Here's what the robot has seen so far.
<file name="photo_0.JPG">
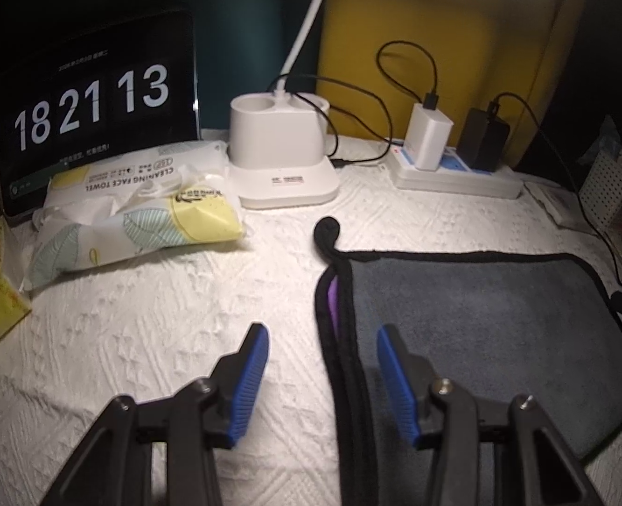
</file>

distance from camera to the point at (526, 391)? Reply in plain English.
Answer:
Close to 0.126 metres.
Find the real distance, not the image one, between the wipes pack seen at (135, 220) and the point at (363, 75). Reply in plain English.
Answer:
About 0.269 metres apart.
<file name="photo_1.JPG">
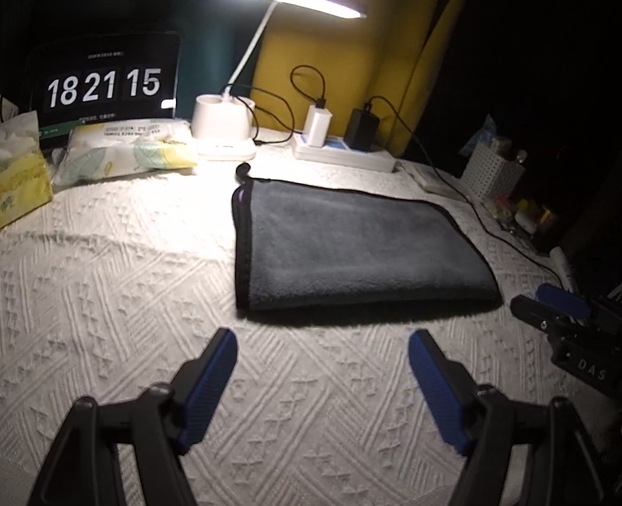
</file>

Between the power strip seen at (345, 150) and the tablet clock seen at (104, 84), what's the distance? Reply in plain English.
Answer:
That's roughly 0.410 metres.
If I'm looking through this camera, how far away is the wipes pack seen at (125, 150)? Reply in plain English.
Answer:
About 0.260 metres.
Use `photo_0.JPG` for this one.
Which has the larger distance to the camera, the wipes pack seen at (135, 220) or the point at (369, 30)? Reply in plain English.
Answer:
The point at (369, 30) is farther.
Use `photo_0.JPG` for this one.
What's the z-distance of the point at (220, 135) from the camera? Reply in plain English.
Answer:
Depth: 0.274 metres.
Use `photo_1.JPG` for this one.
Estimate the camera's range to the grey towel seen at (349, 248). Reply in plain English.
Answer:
Roughly 0.284 metres.
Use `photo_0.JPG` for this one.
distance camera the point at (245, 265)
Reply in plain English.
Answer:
It's 0.190 metres away.
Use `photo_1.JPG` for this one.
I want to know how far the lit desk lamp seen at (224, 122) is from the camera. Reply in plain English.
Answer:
I'd say 0.378 metres.
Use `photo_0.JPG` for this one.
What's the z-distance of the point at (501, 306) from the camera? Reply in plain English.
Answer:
It's about 0.174 metres away.
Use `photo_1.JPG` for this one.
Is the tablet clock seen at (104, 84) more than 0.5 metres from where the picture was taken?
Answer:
no
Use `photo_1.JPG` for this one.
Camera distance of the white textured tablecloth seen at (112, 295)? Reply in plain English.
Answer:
Roughly 0.180 metres from the viewpoint.
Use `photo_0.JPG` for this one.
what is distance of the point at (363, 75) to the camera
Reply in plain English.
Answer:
Close to 0.271 metres.
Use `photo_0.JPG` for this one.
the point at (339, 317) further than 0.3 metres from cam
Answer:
no
